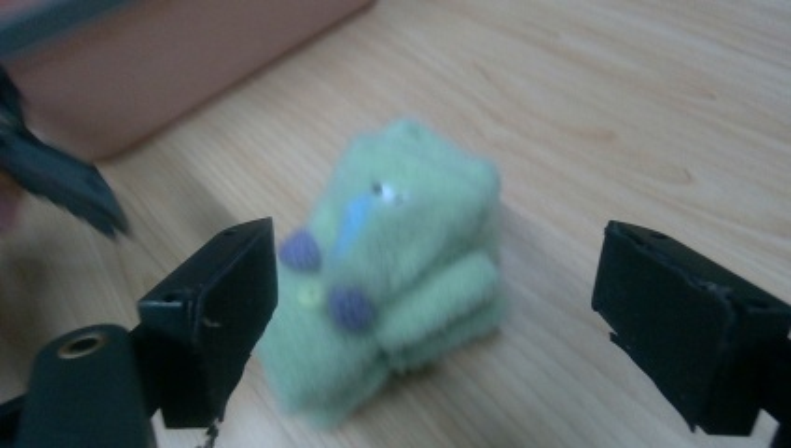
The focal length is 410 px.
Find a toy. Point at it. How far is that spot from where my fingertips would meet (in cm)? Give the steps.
Where the fingertips would meet: at (426, 247), depth ≈ 11.2 cm
Toy: at (388, 275), depth ≈ 14.2 cm
Forward = object depth - fingertip depth = 14.2 - 11.2 = 3.0 cm
Right of the fingertips ≈ -1.1 cm
Down from the fingertips ≈ 1.1 cm
Distance = √(forward² + right² + down²) = √(3.0² + (-1.1)² + 1.1²) = 3.4 cm
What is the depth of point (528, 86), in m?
0.245
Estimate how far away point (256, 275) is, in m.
0.086
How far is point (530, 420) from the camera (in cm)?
15.0
